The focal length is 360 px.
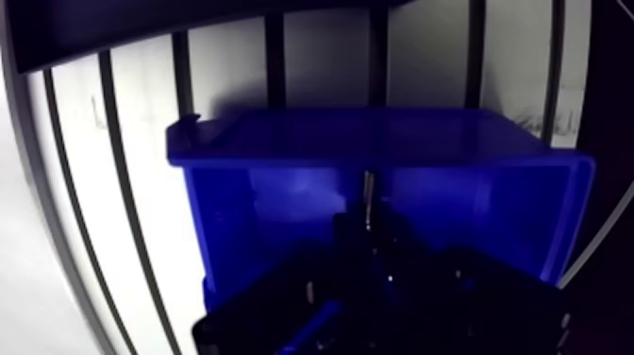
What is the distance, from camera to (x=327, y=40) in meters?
0.165

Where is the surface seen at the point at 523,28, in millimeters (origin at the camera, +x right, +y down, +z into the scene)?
(113, -78, 149)

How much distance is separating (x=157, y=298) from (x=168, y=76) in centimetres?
16.8

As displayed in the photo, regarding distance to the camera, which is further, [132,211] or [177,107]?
[132,211]

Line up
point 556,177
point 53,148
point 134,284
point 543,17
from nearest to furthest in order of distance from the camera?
point 556,177
point 543,17
point 53,148
point 134,284

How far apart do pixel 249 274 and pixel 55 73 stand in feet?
0.571

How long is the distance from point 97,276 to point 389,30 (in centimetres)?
26.7

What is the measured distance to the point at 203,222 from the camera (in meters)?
0.170

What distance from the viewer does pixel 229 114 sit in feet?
0.602

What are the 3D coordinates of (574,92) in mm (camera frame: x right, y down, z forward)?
(153, -50, 158)

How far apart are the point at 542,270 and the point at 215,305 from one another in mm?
158

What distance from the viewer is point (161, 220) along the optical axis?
215 mm

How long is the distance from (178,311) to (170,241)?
0.065 meters

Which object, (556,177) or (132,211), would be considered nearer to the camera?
(556,177)

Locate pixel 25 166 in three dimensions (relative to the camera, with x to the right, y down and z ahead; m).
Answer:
(-0.193, -0.010, 0.198)

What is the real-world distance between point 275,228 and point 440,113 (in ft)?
0.360

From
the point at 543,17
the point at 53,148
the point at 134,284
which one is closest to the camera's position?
the point at 543,17

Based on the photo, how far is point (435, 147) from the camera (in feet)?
0.374

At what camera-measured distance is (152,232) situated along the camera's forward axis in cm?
21.9

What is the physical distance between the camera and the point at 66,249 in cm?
23.7

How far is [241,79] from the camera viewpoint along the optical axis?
17.6cm

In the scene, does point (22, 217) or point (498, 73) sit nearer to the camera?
point (498, 73)

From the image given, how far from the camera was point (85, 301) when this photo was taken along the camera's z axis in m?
0.257
